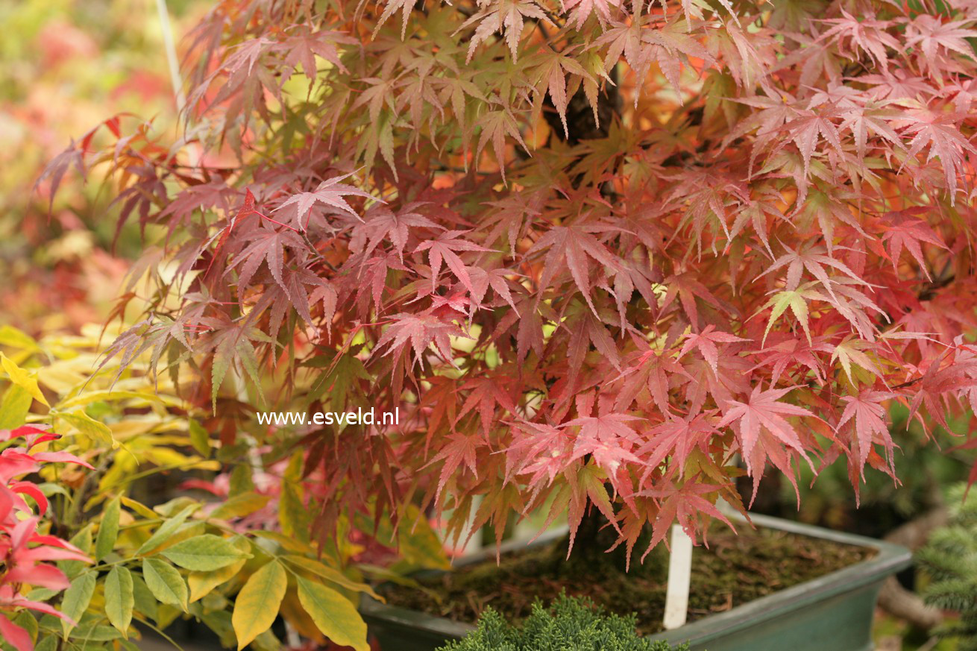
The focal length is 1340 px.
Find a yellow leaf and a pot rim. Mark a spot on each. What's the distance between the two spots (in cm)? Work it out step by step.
Yellow leaf: pixel (259, 602), depth ≈ 98.3 cm
Pot rim: pixel (711, 623), depth ≈ 99.6 cm
Difference across the image ≈ 33.4 cm
Depth difference = 99.6 − 98.3 = 1.3 cm
Distance = √(difference across the image² + depth difference²) = √(33.4² + 1.3²) = 33.4 cm
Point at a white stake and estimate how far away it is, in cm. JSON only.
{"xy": [678, 579], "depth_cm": 99.9}
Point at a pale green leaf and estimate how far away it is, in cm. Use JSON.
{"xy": [203, 553], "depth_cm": 99.1}
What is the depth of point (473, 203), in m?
0.976
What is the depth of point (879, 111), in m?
0.895
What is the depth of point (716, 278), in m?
0.967
